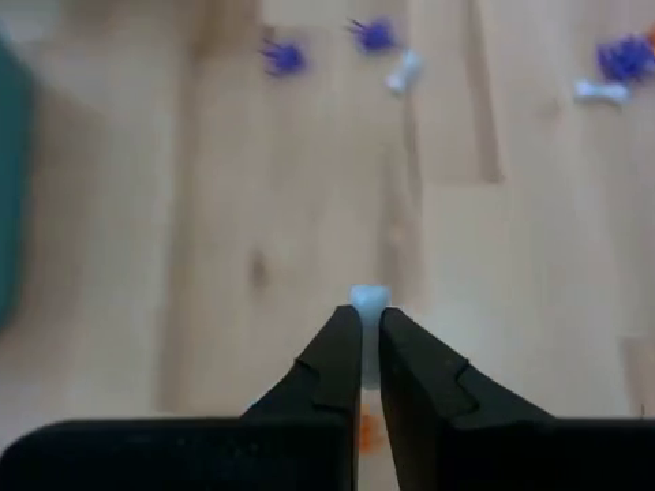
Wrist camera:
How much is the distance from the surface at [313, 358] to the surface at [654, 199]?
It comes to 8.9 inches.
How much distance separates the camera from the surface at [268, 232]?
That's 9.0 inches.
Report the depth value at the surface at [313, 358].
It's roughly 3.0 inches from the lens.
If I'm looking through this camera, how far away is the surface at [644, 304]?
Roughly 8.1 inches from the viewpoint.
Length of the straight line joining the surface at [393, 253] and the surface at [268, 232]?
Best guess: 2.6 inches.
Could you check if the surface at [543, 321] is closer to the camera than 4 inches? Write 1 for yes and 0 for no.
0
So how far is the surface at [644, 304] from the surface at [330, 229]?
About 6.1 inches, straight-line.
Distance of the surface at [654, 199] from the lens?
8.7 inches.
